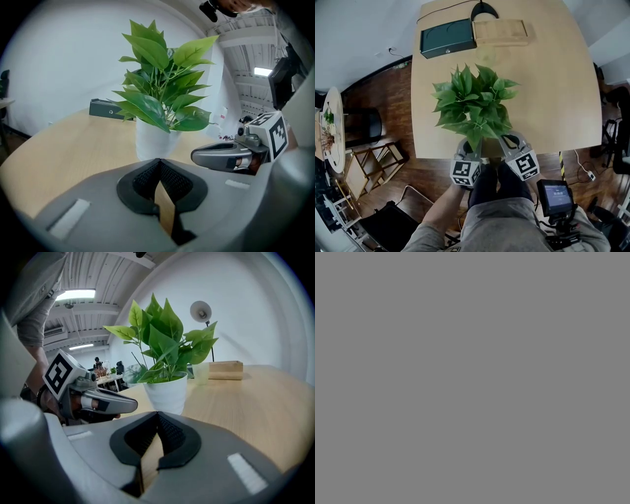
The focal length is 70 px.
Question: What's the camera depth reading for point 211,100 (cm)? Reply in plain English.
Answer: Around 113.6 cm.

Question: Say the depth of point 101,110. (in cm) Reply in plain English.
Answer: Depth: 34.6 cm.

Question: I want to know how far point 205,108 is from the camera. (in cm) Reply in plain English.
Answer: Roughly 112.1 cm from the viewpoint.

